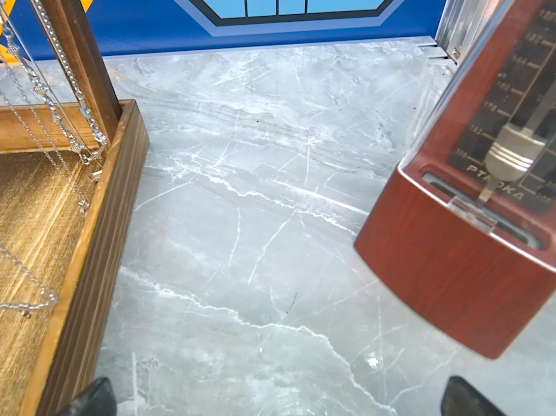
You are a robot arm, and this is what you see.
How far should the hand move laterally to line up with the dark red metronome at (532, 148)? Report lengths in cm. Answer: Taken left-right from the claw, the dark red metronome at (532, 148) is located 9.2 centimeters to the right.
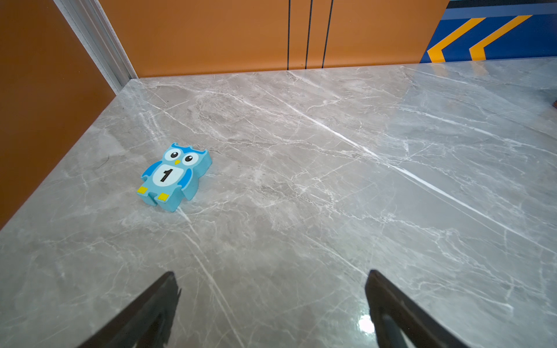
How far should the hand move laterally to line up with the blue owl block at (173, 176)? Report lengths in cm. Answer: Taken left-right from the claw, the blue owl block at (173, 176) is located 9.8 centimeters to the left.
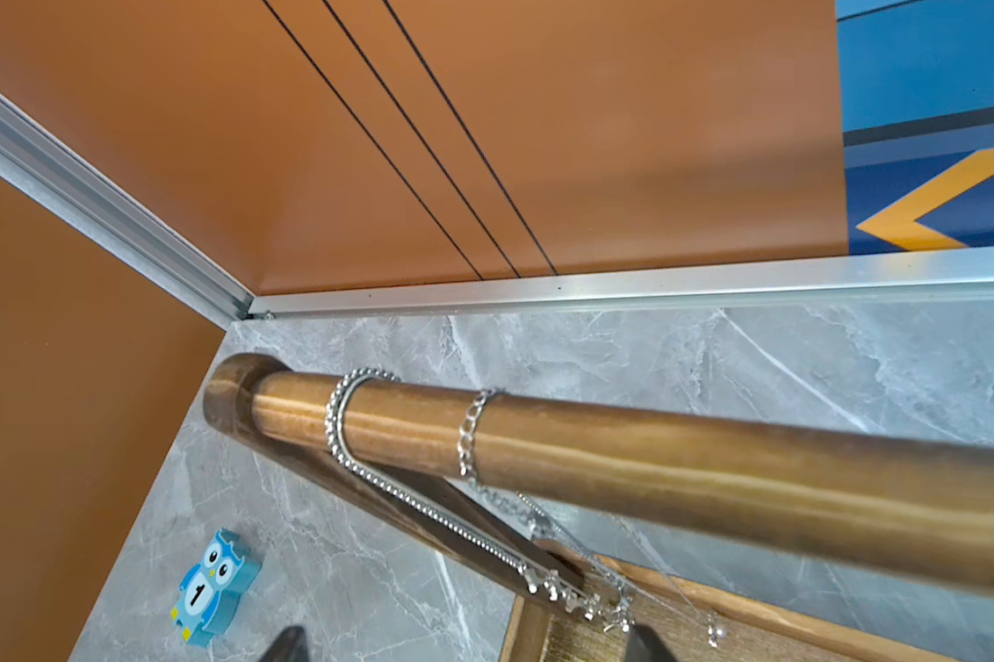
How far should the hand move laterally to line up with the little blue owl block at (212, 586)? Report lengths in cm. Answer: Taken left-right from the claw, the little blue owl block at (212, 586) is located 19.9 centimeters to the left.
